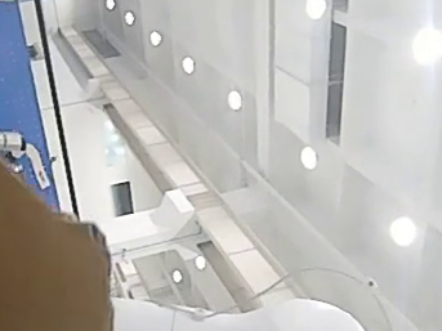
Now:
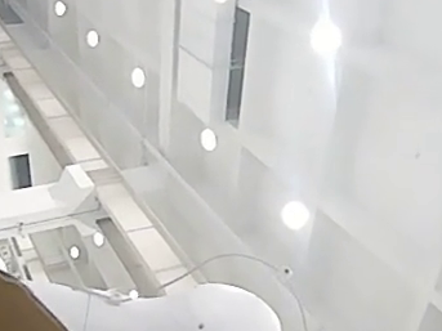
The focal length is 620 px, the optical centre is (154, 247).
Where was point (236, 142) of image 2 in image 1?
[338, 159]
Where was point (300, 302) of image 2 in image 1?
[413, 320]
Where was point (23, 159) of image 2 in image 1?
[124, 186]
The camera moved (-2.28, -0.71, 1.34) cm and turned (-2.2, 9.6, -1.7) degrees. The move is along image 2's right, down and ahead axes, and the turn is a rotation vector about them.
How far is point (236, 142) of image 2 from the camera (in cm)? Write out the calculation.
Match in image 1: (338, 159)
Lens distortion: small
Corrected for the turn = (338, 159) rotated by (2.2, -9.6, 1.7) degrees = (233, 142)
Shift in x = 233 - 236 = -3 px, too small to triangulate
Depth ≈ 619.5 cm
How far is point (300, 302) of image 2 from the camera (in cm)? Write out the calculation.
Match in image 1: (413, 320)
Lens distortion: small
Corrected for the turn = (413, 320) rotated by (2.2, -9.6, 1.7) degrees = (295, 298)
Shift in x = 295 - 300 = -5 px, too small to triangulate
Depth ≈ 585.7 cm
